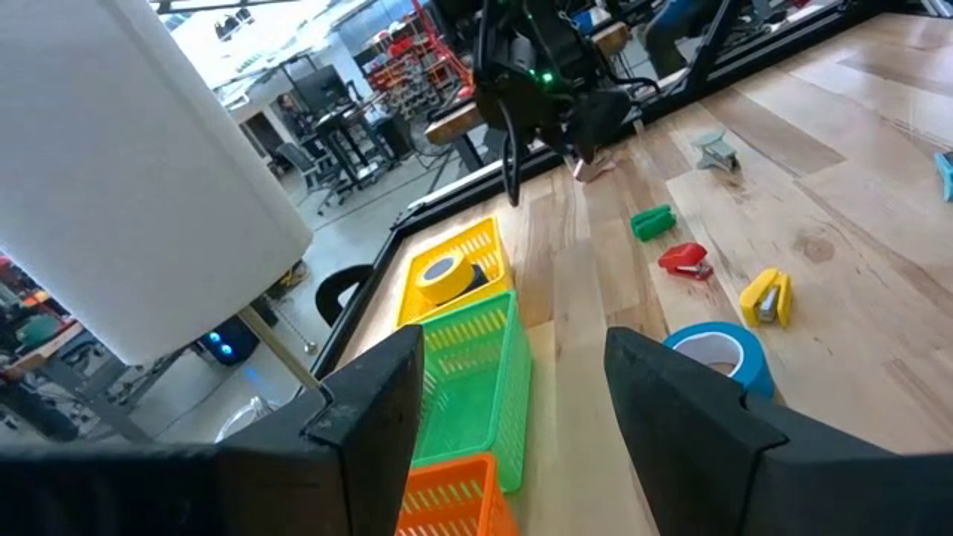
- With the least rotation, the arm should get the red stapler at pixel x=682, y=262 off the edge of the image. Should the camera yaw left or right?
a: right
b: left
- b
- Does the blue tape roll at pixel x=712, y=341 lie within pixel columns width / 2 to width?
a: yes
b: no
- a
